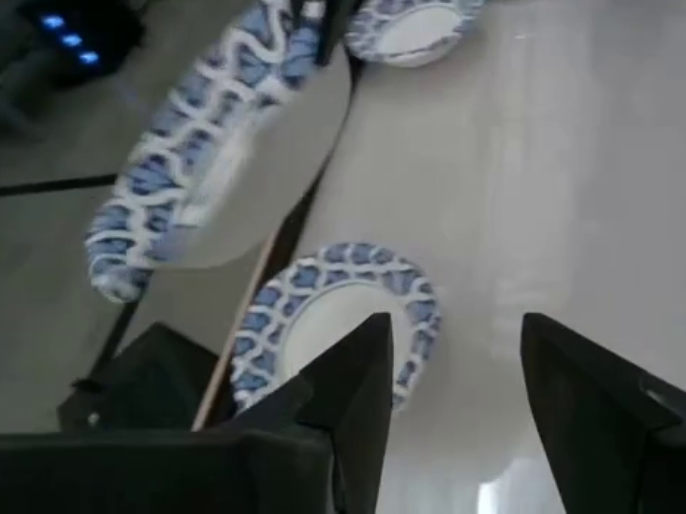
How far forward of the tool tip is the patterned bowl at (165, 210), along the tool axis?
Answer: around 14.3 cm
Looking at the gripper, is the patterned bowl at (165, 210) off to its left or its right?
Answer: left
